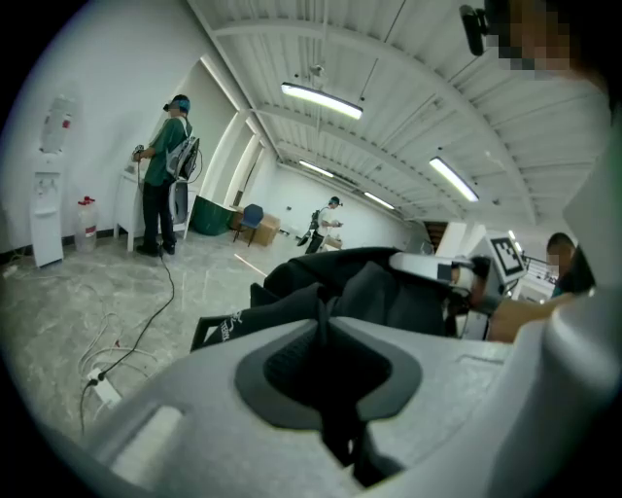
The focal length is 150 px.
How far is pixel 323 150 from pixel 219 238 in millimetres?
3336

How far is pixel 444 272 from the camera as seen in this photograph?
13.2 cm

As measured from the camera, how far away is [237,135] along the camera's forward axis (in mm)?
2404

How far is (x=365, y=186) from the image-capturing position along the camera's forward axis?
4145 mm

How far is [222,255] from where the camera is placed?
191.1 cm

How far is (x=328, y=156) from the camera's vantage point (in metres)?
3.770

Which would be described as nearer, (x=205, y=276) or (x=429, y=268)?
(x=429, y=268)

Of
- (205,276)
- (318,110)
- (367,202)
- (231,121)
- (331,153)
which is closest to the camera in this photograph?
(205,276)

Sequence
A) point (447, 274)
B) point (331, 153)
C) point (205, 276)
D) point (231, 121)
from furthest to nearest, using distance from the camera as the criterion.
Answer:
point (331, 153)
point (231, 121)
point (205, 276)
point (447, 274)

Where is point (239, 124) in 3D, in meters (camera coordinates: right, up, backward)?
(-1.626, 2.514, -2.306)

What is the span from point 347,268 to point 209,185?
3381 mm

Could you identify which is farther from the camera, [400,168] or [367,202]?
[367,202]

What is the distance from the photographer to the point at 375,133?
6.937 ft

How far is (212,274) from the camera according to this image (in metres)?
1.430

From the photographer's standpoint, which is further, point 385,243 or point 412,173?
point 385,243

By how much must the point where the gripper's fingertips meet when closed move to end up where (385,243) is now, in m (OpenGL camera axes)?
(2.205, 0.142, -4.490)

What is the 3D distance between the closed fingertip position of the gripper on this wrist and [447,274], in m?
0.138

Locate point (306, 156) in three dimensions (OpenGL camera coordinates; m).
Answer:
(-0.339, 2.636, -3.885)

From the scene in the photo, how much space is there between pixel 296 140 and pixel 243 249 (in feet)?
10.539

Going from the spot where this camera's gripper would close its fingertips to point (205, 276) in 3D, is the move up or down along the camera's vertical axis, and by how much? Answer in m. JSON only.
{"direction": "down", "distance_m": 0.274}

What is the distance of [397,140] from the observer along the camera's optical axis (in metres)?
2.023

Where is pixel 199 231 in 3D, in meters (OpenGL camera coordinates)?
(-2.092, 0.271, -2.177)

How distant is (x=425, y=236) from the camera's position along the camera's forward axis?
4.508 metres

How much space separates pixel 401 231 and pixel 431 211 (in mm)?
1152

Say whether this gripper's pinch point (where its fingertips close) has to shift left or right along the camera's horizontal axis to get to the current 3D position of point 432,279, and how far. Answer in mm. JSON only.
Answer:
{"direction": "right", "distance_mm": 120}

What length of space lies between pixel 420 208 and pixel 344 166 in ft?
9.241

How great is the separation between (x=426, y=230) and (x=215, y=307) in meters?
5.894
